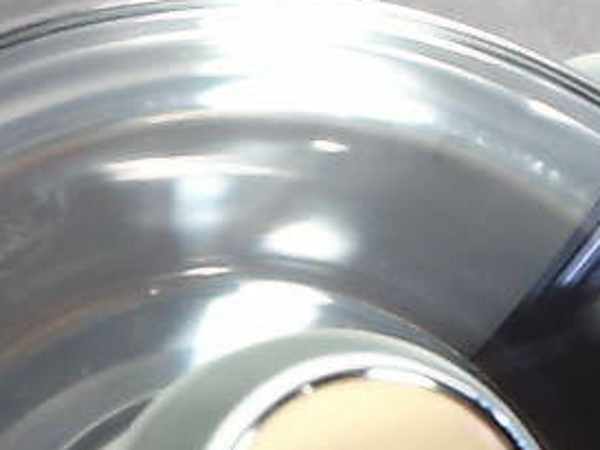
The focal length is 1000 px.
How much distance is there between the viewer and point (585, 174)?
21.2cm

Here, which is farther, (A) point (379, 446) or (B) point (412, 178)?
(B) point (412, 178)

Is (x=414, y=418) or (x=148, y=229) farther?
(x=148, y=229)

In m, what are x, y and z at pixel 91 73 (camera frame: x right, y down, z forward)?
(-0.041, -0.030, 0.203)

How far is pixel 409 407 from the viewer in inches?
4.67

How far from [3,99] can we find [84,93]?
0.051ft

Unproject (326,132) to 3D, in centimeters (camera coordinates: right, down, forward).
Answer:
(0.6, -1.9, 21.4)

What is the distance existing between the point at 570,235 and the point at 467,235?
22 millimetres

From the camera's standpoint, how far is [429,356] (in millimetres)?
128

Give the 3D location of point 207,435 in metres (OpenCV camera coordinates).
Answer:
(-0.011, 0.025, 0.119)

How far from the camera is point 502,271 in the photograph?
0.218 metres

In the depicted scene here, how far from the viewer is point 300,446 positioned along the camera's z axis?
4.51 inches

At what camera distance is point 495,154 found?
0.704ft

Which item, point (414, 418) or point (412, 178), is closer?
point (414, 418)

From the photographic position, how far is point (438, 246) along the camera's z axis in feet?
0.719

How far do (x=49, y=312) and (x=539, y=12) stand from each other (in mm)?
271

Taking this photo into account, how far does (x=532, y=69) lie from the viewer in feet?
0.707

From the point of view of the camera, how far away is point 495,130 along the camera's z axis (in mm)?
215

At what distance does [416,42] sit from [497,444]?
11.6cm

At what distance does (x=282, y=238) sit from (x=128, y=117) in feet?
0.136

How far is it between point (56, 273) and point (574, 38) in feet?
0.881
